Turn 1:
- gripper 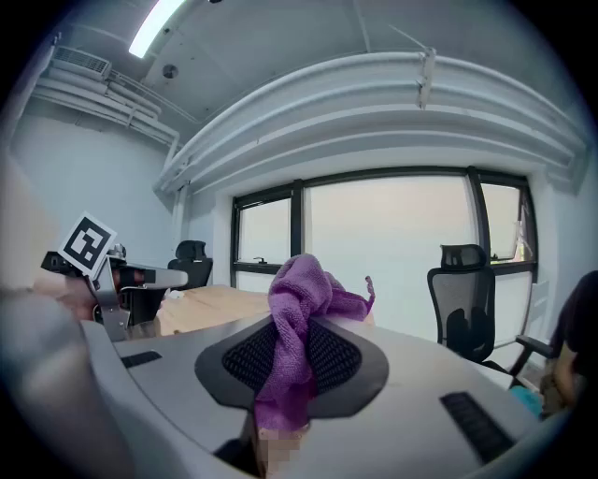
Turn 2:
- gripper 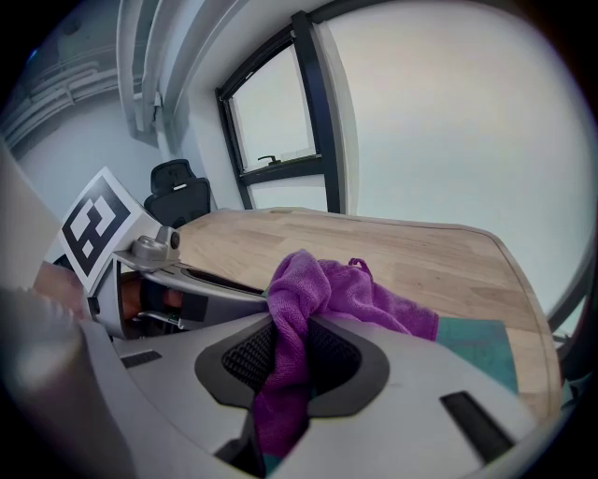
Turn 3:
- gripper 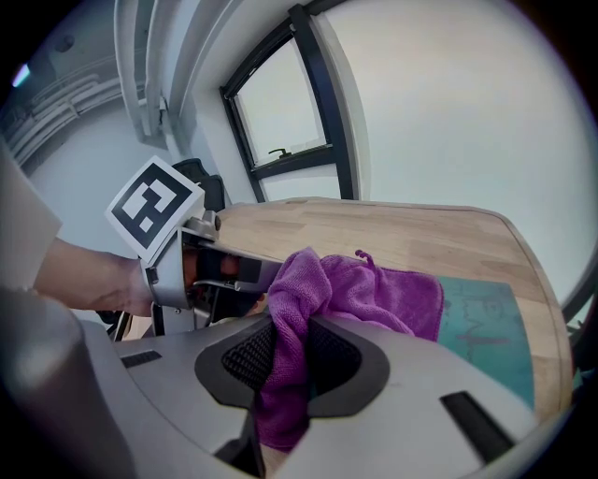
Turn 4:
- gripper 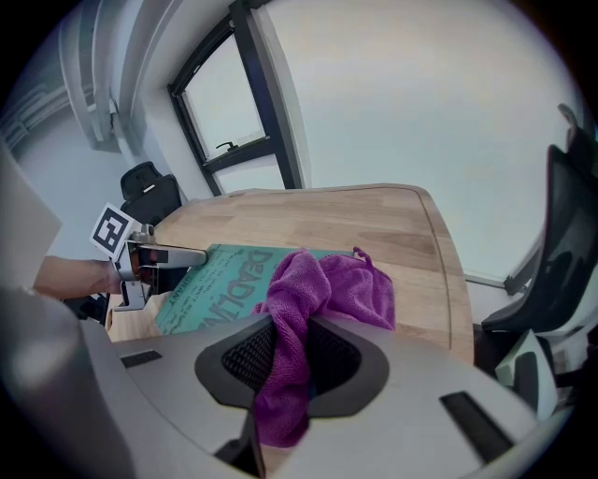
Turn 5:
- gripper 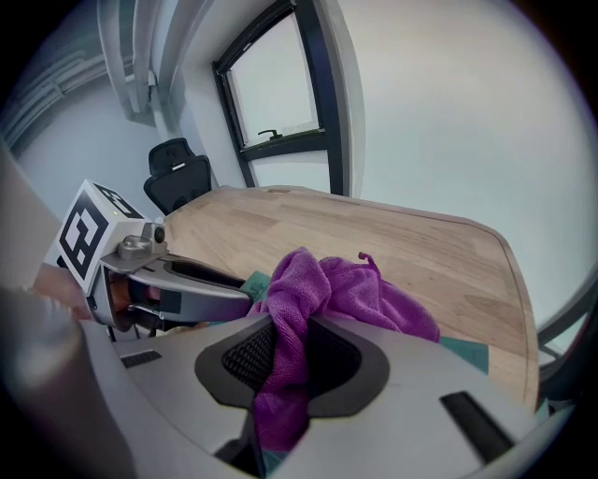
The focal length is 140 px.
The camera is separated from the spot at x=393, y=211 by 26.9 cm.
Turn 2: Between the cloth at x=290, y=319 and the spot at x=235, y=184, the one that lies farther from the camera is the spot at x=235, y=184.
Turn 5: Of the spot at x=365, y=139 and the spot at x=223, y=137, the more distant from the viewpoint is the spot at x=223, y=137.
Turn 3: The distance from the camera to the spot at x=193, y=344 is 4.7 cm.
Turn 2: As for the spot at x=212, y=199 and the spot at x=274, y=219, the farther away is the spot at x=212, y=199.
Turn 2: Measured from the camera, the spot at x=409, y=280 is 16.3 cm away.
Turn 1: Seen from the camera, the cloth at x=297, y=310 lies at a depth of 8.8 cm.
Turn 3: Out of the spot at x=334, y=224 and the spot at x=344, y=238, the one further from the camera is the spot at x=334, y=224.
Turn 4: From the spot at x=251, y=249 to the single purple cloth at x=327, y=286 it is 14.2 cm.
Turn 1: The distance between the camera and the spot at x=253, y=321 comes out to 8.4 cm.
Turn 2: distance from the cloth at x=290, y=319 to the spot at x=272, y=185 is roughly 105.4 cm
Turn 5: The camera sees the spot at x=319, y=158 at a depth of 68.3 cm.
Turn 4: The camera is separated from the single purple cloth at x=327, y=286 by 10.0 cm.
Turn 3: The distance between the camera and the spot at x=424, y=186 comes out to 50.3 cm.
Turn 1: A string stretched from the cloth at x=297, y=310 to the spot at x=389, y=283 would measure 119.2 cm.
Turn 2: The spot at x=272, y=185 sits 99.6 cm from the camera.
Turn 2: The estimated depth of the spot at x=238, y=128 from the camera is 90.6 cm.
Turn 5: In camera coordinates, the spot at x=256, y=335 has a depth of 7.2 cm.
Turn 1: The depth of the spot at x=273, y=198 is 142.2 cm.
